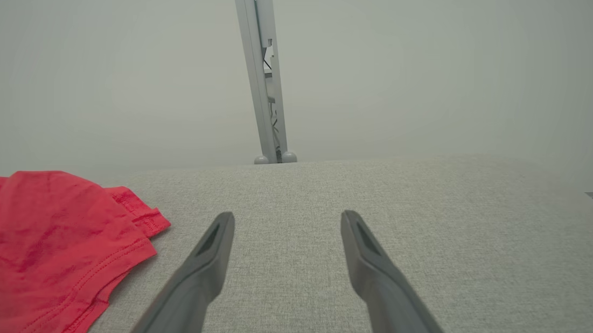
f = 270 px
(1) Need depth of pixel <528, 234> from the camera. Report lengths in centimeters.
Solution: 23.3 centimeters
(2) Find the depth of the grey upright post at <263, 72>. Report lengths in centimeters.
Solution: 61.9 centimeters
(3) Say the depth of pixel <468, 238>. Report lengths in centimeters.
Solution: 22.9 centimeters
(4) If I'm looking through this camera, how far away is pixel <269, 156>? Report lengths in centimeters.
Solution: 71.7 centimeters
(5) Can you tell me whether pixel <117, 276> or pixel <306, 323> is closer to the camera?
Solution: pixel <306, 323>
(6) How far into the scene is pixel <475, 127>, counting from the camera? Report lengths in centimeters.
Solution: 65.7 centimeters
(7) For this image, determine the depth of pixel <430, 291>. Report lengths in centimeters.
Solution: 18.3 centimeters
